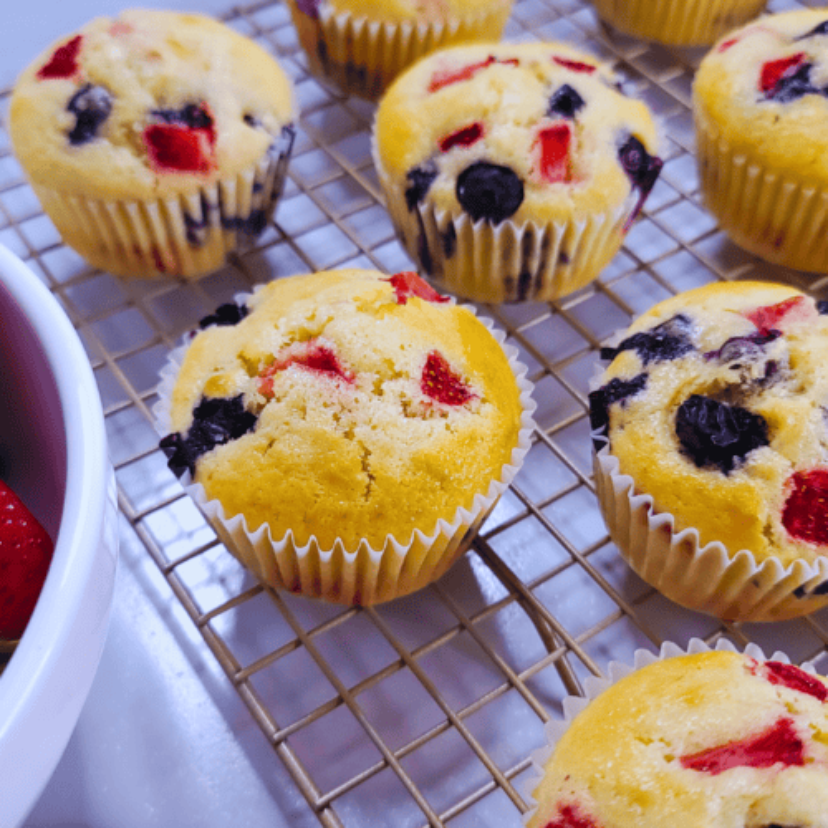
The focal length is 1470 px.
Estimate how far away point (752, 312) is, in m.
0.288
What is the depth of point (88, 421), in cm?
19.9
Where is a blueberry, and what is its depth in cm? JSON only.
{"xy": [207, 431], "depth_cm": 27.6}
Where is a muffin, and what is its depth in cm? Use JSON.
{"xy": [346, 429], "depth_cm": 26.9}
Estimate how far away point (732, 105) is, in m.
0.326
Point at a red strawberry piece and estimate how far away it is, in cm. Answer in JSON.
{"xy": [752, 752], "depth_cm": 23.2}
